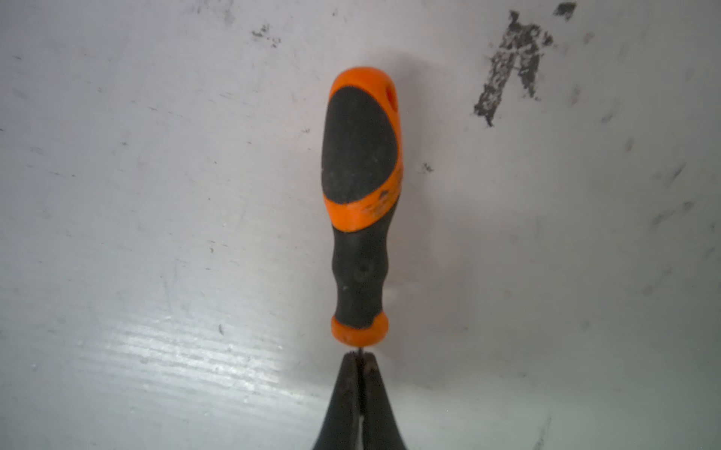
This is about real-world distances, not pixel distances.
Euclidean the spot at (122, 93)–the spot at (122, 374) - 10.6 cm.
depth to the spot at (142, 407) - 10.4 cm.
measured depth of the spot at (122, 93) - 10.0 cm.
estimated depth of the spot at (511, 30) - 11.0 cm.
